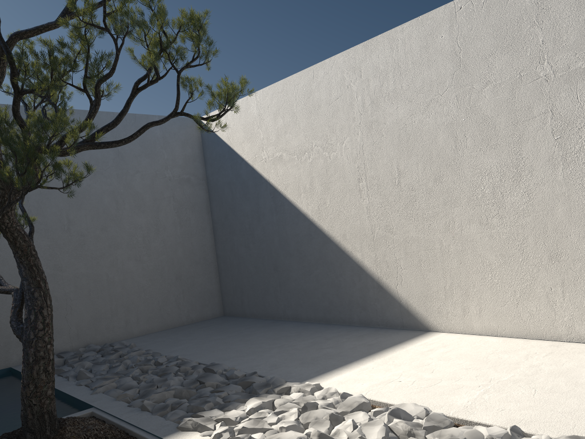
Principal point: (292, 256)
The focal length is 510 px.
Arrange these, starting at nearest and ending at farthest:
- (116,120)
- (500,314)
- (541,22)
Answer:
(116,120) → (541,22) → (500,314)

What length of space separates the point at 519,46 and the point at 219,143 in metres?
3.94

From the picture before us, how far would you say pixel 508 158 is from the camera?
392 centimetres

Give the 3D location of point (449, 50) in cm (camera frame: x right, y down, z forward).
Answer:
(129, -169, 417)

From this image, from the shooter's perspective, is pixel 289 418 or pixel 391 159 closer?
pixel 289 418

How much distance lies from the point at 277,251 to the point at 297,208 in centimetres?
63

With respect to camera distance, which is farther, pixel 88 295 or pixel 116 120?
pixel 88 295

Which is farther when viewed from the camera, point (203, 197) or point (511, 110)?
point (203, 197)

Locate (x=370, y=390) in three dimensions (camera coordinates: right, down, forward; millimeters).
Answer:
(495, 849, 3205)

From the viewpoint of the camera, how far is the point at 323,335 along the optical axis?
16.4ft

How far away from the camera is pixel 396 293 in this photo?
486 cm

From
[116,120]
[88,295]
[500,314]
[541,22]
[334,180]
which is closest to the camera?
[116,120]

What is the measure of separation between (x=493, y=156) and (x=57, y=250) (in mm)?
4578

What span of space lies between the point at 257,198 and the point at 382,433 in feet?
13.7

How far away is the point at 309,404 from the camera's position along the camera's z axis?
2.94 metres

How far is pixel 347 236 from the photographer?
5.23 m

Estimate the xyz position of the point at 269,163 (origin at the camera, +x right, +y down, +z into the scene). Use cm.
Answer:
(-27, -109, 598)

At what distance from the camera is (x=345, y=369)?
3.73 meters

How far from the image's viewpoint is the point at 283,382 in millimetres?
3574

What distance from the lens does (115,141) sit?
2406 millimetres

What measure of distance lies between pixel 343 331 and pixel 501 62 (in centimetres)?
278

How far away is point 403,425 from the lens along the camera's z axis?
2515 mm

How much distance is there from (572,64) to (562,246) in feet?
4.18
